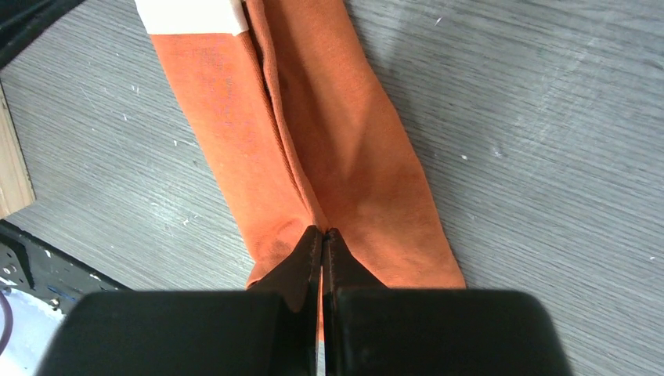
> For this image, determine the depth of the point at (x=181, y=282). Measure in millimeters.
Maybe 259 mm.
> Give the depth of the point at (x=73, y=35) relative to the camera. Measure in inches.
6.9 in, roughly.
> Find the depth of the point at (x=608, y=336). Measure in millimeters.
The camera is 150 mm from the point at (x=608, y=336).
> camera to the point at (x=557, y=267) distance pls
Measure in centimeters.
Its depth is about 14.2 cm.
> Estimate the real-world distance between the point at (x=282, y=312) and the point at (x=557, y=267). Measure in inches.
It's about 5.7 in.
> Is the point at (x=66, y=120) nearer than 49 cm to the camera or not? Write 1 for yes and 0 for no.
1
